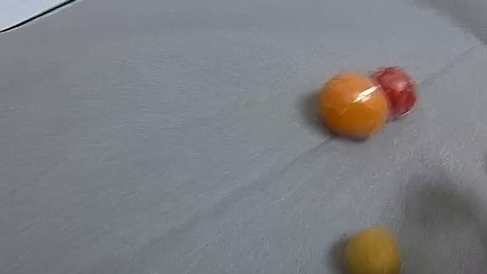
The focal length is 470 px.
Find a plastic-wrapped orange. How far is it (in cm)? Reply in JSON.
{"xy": [352, 102], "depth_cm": 24.1}
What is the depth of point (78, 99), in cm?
25.9
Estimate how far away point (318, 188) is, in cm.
23.2
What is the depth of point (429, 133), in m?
0.253
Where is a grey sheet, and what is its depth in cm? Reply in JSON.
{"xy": [133, 133], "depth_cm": 24.6}
